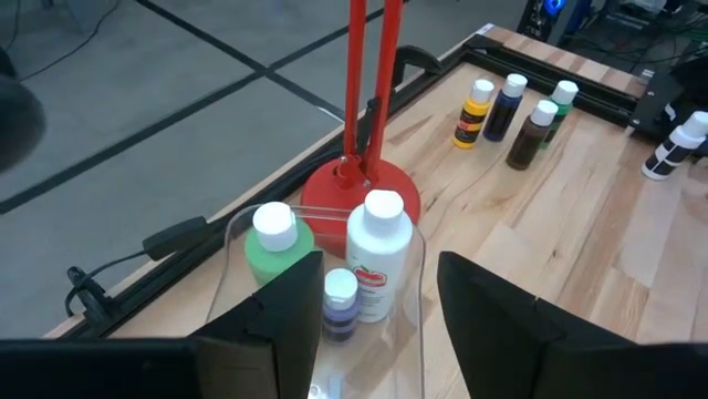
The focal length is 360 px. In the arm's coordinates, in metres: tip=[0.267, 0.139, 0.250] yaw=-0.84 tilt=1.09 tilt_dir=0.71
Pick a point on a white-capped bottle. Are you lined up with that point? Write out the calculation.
White-capped bottle: pixel (379, 225)
Spot straight below the gripper: below the picture
Gap right in the picture ≈ 0.008 m
Gap up in the picture ≈ 0.097 m
Picture right, in the arm's axes = (cos(yaw), sin(yaw)) = (cos(-0.84), sin(-0.84)) = (0.667, -0.745)
Picture up, in the arm's axes = (-sin(yaw), cos(yaw)) = (0.745, 0.667)
Move = gap right × picture right + gap up × picture up = 0.008 × (0.667, -0.745) + 0.097 × (0.745, 0.667) = (0.078, 0.059) m
New position = tip + move = (0.267, 0.139) + (0.078, 0.059) = (0.345, 0.198) m
Distance to move = √(0.078² + 0.059²) = 0.098 m
Lined up (within 0.02 m)? 0.098 ≥ 0.02, so no
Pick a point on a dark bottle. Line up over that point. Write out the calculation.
Dark bottle: pixel (534, 129)
Spot straight below the gripper: below the picture
Gap right in the picture ≈ 0.227 m
Gap up in the picture ≈ 0.325 m
Picture right, in the arm's axes = (cos(yaw), sin(yaw)) = (cos(-0.84), sin(-0.84)) = (0.667, -0.745)
Picture up, in the arm's axes = (-sin(yaw), cos(yaw)) = (0.745, 0.667)
Move = gap right × picture right + gap up × picture up = 0.227 × (0.667, -0.745) + 0.325 × (0.745, 0.667) = (0.394, 0.048) m
New position = tip + move = (0.267, 0.139) + (0.394, 0.048) = (0.661, 0.187) m
Distance to move = √(0.394² + 0.048²) = 0.397 m
Lined up before moving (within 0.02 m)? 0.397 ≥ 0.02, so no
